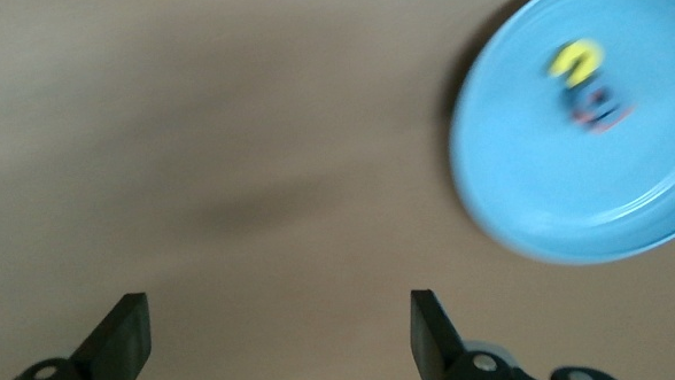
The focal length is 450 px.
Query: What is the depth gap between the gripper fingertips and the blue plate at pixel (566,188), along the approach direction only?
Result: 5.7 in from the fingertips.
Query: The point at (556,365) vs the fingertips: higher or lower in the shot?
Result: The point at (556,365) is lower in the shot.
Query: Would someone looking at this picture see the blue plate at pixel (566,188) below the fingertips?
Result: No.
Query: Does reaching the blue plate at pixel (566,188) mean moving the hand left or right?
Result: Going by the photo, right.
